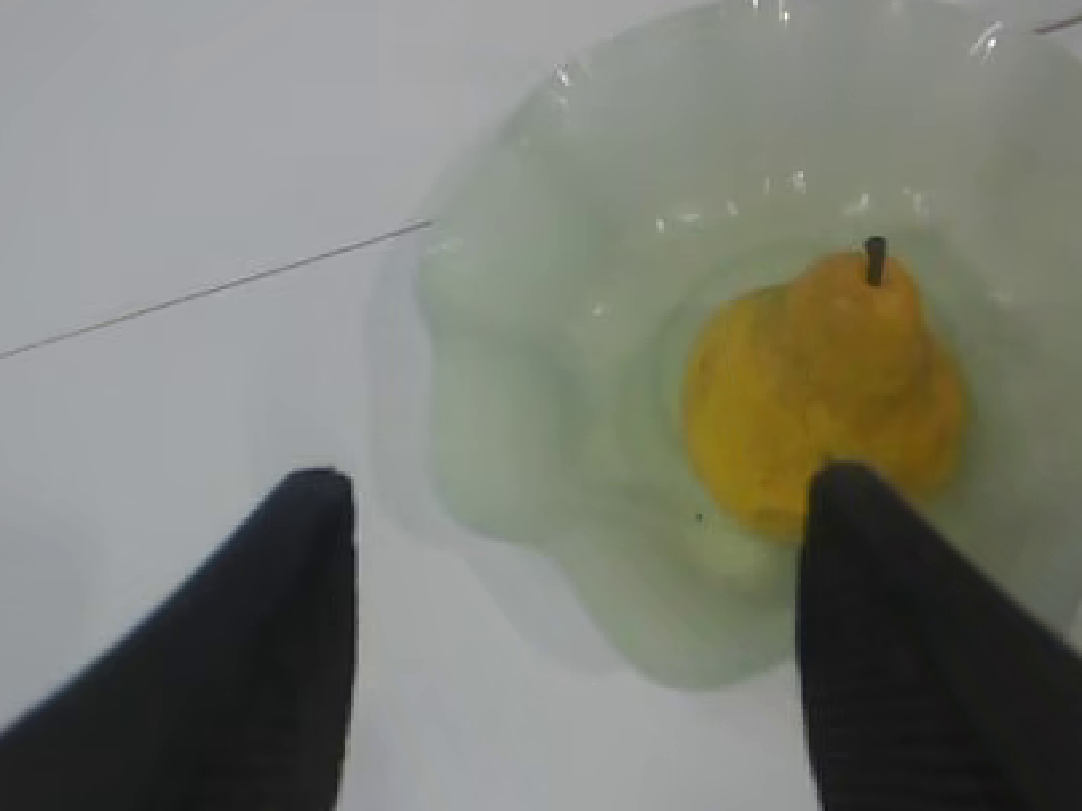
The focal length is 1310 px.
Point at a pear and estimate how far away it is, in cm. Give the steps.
Pixel: (828, 389)
Endpoints: (684, 436), (950, 354)
Size in pixels = √((950 − 684)² + (436 − 354)²) = 278 px
True size ≈ 7.3 cm
Depth = focal length × true size / size in pixels = 1310 × 7.3 / 278 = 34.4 cm
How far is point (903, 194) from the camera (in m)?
0.426
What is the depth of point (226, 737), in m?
0.080
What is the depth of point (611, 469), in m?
0.394
